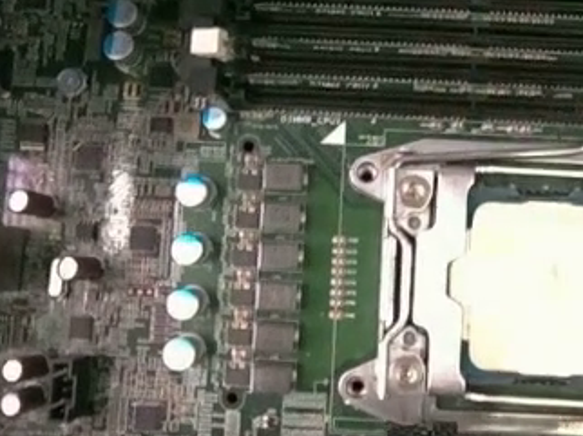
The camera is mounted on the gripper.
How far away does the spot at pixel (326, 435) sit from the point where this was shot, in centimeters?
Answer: 18.8 cm
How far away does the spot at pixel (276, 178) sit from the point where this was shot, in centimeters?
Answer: 18.7 cm
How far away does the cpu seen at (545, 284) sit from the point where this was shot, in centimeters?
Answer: 17.6 cm
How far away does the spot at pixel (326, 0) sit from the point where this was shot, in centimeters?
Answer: 19.3 cm
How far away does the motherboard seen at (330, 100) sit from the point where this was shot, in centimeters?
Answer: 19.0 cm
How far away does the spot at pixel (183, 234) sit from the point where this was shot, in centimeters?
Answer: 18.8 cm
